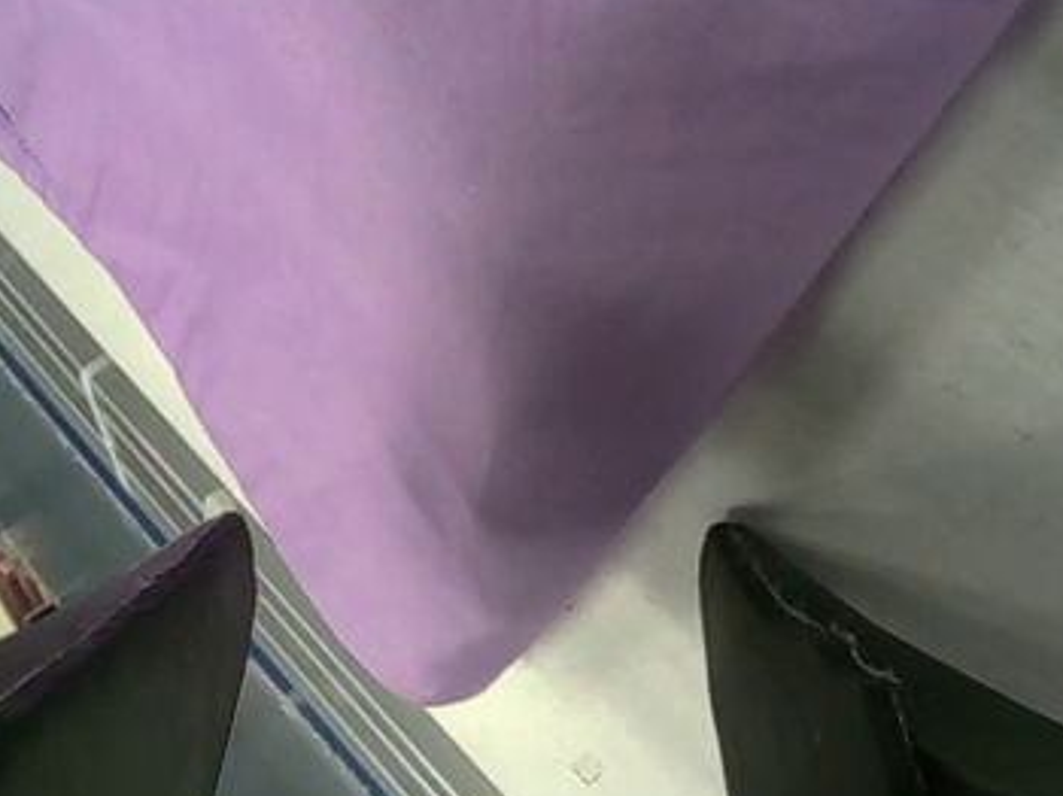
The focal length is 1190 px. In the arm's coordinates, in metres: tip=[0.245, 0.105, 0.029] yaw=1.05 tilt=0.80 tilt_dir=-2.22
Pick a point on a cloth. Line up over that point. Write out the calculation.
Cloth: pixel (463, 37)
Going straight down, the gripper lands at: (534, 510)
Error right in the picture ≈ -0.013 m
Error up in the picture ≈ 0.059 m
Picture right, in the arm's axes = (cos(yaw), sin(yaw)) = (cos(1.05), sin(1.05)) = (0.498, 0.867)
Picture up, in the arm's axes = (-sin(yaw), cos(yaw)) = (-0.867, 0.498)
Move = error right × picture right + error up × picture up = -0.013 × (0.498, 0.867) + 0.059 × (-0.867, 0.498) = (-0.058, 0.018) m
Goal = tip + move = (0.245, 0.105) + (-0.058, 0.018) = (0.187, 0.123) m
Length of the move = √((-0.058)² + 0.018²) = 0.061 m
Lined up before moving (within 0.02 m)? 0.061 ≥ 0.02, so no
